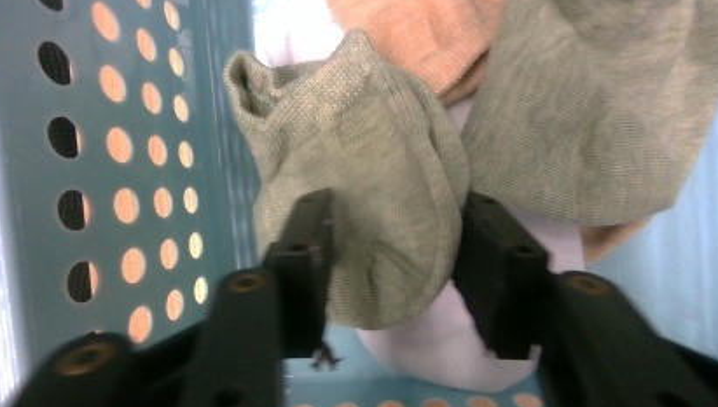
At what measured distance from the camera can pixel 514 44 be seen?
9.6 centimetres

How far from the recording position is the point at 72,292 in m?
0.076

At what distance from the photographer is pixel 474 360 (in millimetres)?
123

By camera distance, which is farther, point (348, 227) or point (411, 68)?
point (411, 68)

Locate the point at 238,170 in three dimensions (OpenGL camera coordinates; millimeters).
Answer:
(-45, 13, -143)

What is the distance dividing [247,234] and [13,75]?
0.281ft

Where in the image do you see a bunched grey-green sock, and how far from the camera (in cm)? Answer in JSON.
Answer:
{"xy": [362, 152], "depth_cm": 9.8}

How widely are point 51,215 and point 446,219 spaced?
0.257ft

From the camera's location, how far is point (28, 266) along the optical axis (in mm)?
68

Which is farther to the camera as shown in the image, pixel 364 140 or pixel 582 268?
pixel 582 268

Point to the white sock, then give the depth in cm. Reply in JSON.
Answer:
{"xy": [432, 339], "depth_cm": 12.3}

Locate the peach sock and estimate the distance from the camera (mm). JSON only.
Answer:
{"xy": [423, 28], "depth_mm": 115}

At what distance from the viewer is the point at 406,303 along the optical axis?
93mm

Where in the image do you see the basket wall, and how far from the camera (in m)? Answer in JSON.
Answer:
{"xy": [30, 170], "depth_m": 0.070}

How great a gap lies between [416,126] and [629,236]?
0.089 m

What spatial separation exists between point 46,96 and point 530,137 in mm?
109

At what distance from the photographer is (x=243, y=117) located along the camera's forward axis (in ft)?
0.328

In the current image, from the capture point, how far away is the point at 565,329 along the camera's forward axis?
0.205 feet

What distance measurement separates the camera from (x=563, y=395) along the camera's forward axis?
6.5 centimetres

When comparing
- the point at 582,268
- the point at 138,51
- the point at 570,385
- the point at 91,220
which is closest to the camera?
the point at 570,385

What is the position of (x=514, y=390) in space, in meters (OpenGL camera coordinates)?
(0.053, -0.064, -0.130)
